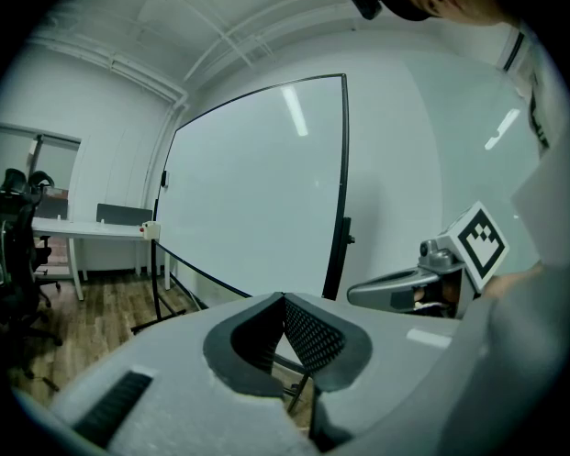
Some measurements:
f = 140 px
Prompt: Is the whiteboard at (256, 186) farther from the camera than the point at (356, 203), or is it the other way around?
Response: The point at (356, 203)

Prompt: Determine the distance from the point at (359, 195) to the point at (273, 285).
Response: 25.3 inches

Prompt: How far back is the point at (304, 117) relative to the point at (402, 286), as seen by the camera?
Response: 11.3 inches

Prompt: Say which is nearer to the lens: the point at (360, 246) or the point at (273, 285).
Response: The point at (273, 285)

